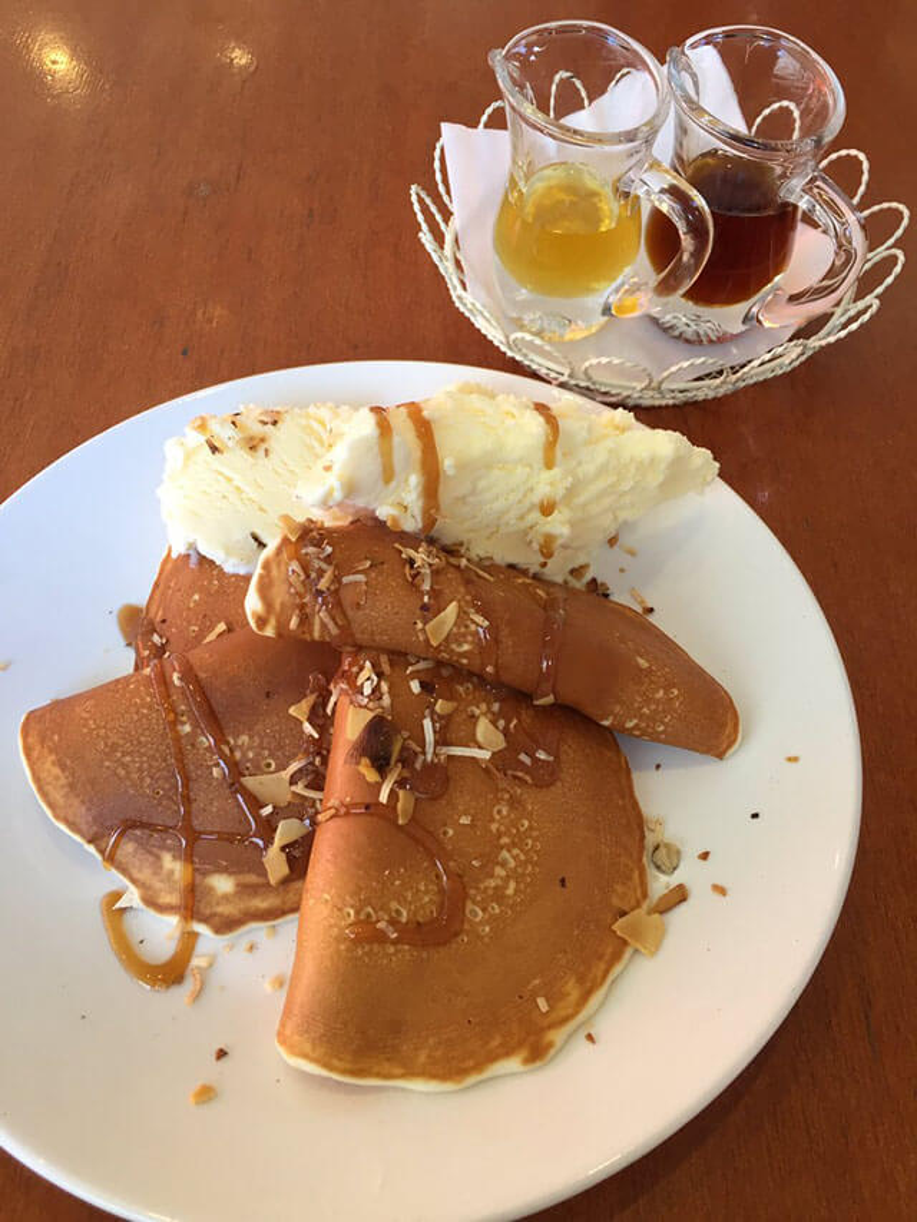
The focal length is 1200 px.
Input: Check whether the white paper napkin measures more than 0.3 m from side to side.
[A] Yes [B] No
Output: [B]
Input: From end to end, how long is the vanilla ice cream scoop seen at <427, 476>?
[A] 0.28 m [B] 0.15 m
Output: [B]
Input: Longest side of the folded pancake seen at <490, 629> — how long?
[A] 0.13 m [B] 0.23 m [C] 0.39 m
Output: [A]
Input: The glass mug seen at <586, 182> is how far from the camera?
[A] 0.15 m [B] 0.37 m [C] 0.23 m
Output: [B]
Input: Figure out the length of the glass mug seen at <586, 182>.
[A] 0.03 m [B] 0.05 m [C] 0.17 m [D] 0.09 m
Output: [D]
Input: When you look at this photo, can you tell me which of the two, the vanilla ice cream scoop seen at <427, 476> or the white paper napkin, is positioned farther away from the camera that took it?
[A] the white paper napkin [B] the vanilla ice cream scoop
Output: [A]
Input: How far does the folded pancake seen at <490, 629> lie from the point of view of this shot?
[A] 0.32 m [B] 0.21 m
Output: [A]
